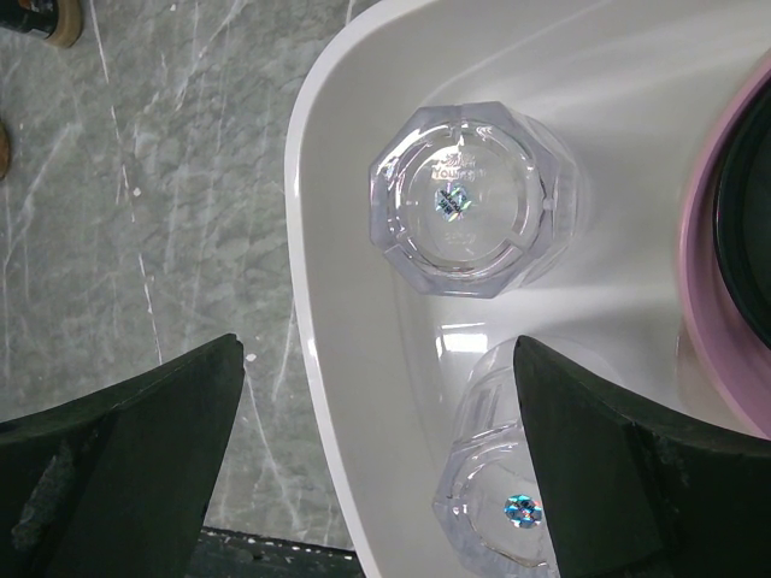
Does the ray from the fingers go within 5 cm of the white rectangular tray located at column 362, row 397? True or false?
False.
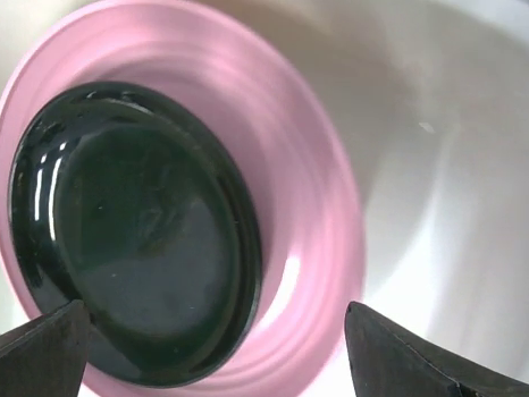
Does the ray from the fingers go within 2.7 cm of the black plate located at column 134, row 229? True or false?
False.
